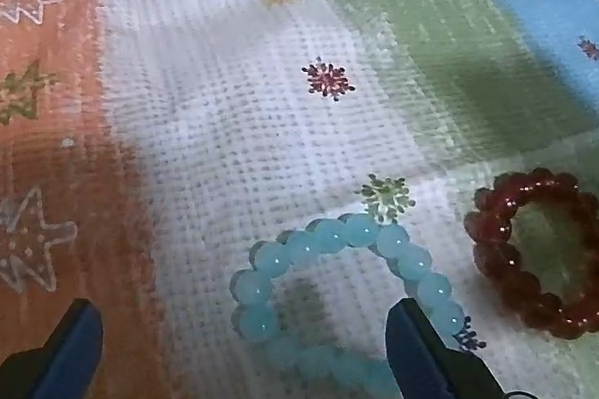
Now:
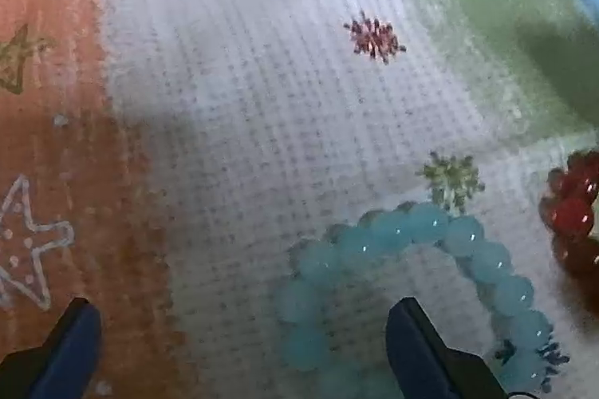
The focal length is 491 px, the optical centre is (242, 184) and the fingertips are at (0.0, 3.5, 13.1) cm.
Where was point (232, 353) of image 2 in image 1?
[201, 327]
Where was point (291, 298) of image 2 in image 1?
[249, 287]
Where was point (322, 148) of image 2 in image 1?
[278, 170]
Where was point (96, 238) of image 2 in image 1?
[95, 235]
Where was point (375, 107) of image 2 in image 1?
[323, 138]
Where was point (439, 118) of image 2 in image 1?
[378, 147]
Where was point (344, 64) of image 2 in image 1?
[299, 102]
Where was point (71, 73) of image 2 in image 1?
[77, 104]
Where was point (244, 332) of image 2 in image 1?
[211, 312]
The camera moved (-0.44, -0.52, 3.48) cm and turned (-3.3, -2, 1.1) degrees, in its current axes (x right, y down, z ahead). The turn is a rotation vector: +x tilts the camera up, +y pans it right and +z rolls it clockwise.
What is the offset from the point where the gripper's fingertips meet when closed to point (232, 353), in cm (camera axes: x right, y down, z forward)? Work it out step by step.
Match in image 1: (201, 327)
Lens distortion: small
Corrected for the turn = (201, 327) rotated by (3.3, 2, -1.1) degrees = (221, 297)
Parallax in y = 297 - 353 = -56 px
Pixels from centre = 297 - 184 = 113 px
Depth = (focal length × move down - pixels from centre × move ahead) / parallax = (491 × (-0.52) - 113 × 3.48) / (-56) = (-255.32 - 393.24) / (-56) = -648.56 / (-56) = 11.6 cm
Right of the camera = (x - centre x) × depth / focal length = (232 - 242) × 11.6 / 491 = -0.2 cm
Down from the camera = (y - centre y) × depth / focal length = (353 - 184) × 11.6 / 491 = 4.0 cm
Offset = (right, down, depth) - fingertips = (-0.2, 4.0, 11.6) - (0.0, 3.5, 13.1) = (-0.2, 0.5, -1.5) cm
If I closed now, would that point be between the fingertips? yes
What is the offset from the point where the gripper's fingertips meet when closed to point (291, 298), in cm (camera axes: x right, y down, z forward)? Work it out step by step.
Match in image 1: (249, 287)
Lens distortion: small
Corrected for the turn = (249, 287) rotated by (3.3, 2, -1.1) degrees = (268, 258)
Parallax in y = 258 - 298 = -40 px
Pixels from centre = 258 - 184 = 74 px
Depth = (focal length × move down - pixels from centre × move ahead) / parallax = (491 × (-0.52) - 74 × 3.48) / (-40) = (-255.32 - 257.52) / (-40) = -512.84 / (-40) = 12.8 cm
Right of the camera = (x - centre x) × depth / focal length = (291 - 242) × 12.8 / 491 = 1.3 cm
Down from the camera = (y - centre y) × depth / focal length = (298 - 184) × 12.8 / 491 = 3.0 cm
Offset = (right, down, depth) - fingertips = (1.3, 3.0, 12.8) - (0.0, 3.5, 13.1) = (1.3, -0.5, -0.3) cm
If I closed now, would that point be between the fingertips? yes
